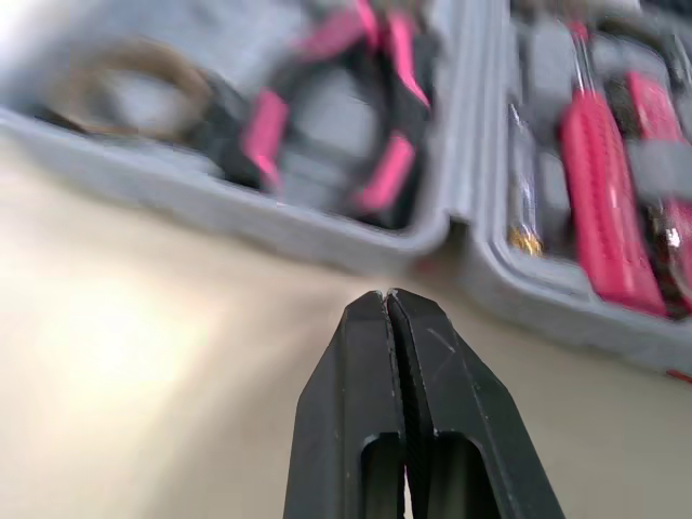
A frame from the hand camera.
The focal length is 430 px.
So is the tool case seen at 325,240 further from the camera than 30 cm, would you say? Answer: Nope
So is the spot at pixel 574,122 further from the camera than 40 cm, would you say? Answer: Nope
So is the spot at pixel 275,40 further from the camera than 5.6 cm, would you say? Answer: Yep
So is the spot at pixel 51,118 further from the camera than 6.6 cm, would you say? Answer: Yep
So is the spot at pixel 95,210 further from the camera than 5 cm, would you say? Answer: Yep
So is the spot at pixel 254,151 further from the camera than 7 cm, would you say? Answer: Yep
